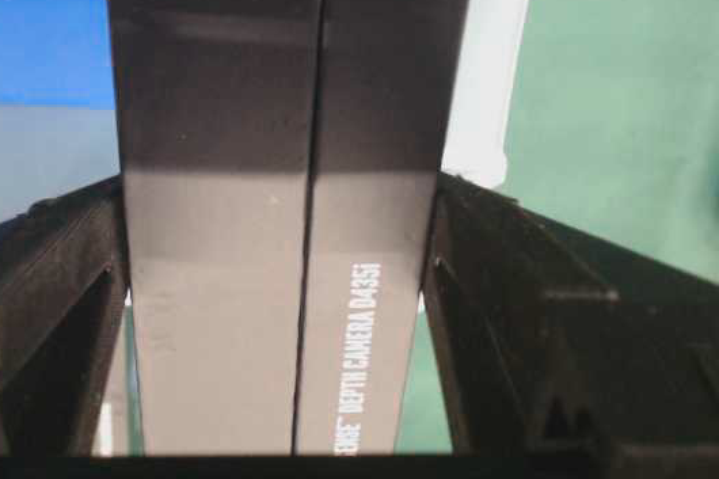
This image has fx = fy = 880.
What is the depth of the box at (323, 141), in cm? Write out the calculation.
Real size ≈ 5.1 cm
Edge pixels: (120, 141), (444, 141)
Apparent size = 444 - 120 = 324 px
Depth = focal length × real size / apparent size = 880 × 5.1 / 324 = 13.9 cm
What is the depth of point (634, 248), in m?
0.49
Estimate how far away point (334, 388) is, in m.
0.17
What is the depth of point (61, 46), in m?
0.41
